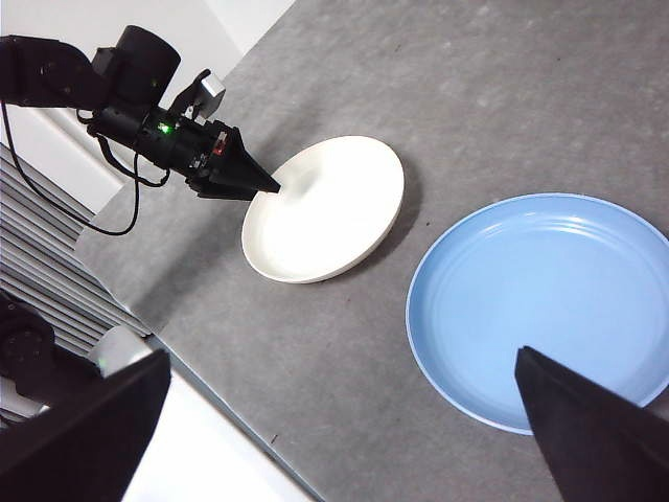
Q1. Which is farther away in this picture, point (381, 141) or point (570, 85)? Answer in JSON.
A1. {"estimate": "point (381, 141)"}

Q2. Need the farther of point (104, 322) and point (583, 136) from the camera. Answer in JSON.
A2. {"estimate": "point (104, 322)"}

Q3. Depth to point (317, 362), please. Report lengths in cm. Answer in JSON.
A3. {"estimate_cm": 43.8}

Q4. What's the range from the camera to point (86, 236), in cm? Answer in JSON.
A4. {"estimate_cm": 74.5}

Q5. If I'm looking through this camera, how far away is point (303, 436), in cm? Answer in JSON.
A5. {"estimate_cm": 40.3}

